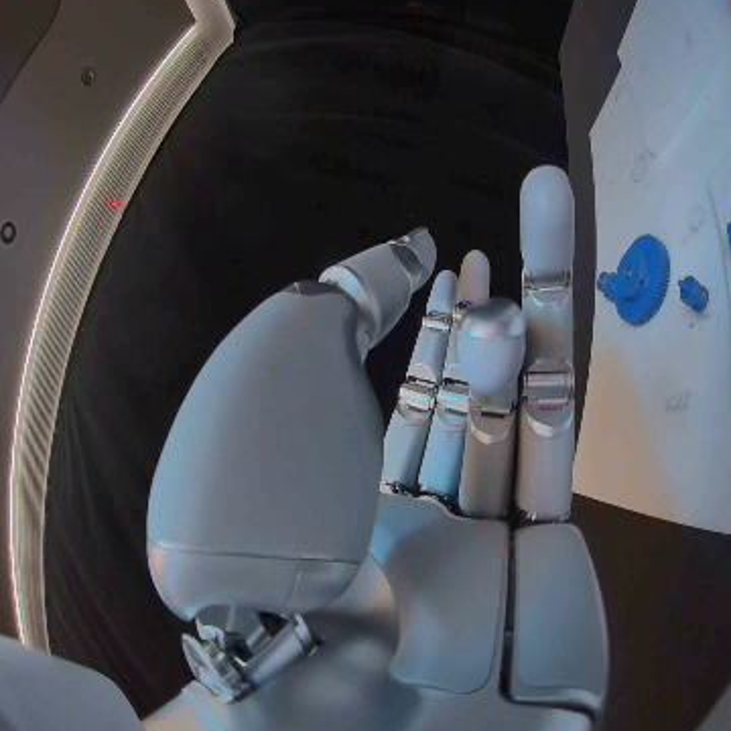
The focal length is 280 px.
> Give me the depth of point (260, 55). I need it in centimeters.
Approx. 85.5 cm.
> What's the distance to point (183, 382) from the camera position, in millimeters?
Approx. 689 mm.
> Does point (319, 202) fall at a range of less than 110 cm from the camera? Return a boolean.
True
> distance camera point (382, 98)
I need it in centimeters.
Approx. 68.4 cm.
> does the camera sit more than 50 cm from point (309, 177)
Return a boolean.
True
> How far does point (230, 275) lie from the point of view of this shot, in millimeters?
Approx. 702 mm.
